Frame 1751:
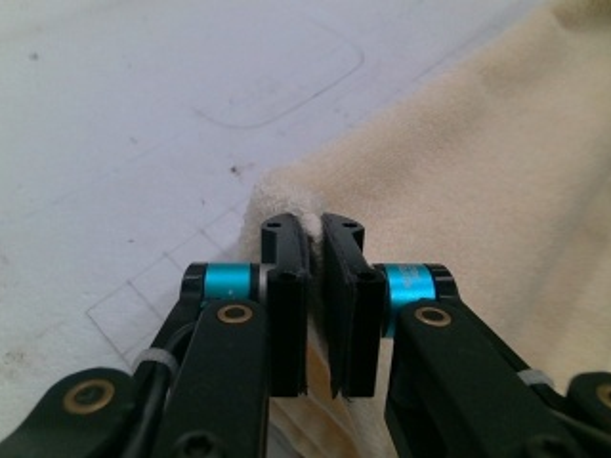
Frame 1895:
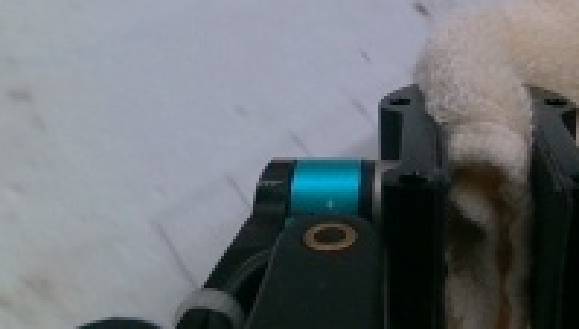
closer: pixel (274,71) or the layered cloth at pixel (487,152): the layered cloth at pixel (487,152)
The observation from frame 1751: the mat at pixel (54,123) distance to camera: 21 cm
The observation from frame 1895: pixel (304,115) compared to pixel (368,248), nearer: pixel (368,248)
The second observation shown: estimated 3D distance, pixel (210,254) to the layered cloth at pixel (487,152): 8 cm
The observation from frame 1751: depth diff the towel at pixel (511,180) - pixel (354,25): -13 cm
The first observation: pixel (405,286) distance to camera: 8 cm
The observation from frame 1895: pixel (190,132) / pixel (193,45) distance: 3 cm
